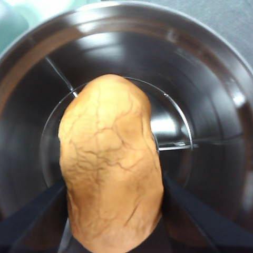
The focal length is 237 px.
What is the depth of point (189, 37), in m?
0.121
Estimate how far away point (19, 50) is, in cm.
11.4
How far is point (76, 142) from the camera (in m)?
0.101
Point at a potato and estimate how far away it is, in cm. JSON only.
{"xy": [109, 174], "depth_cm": 9.8}
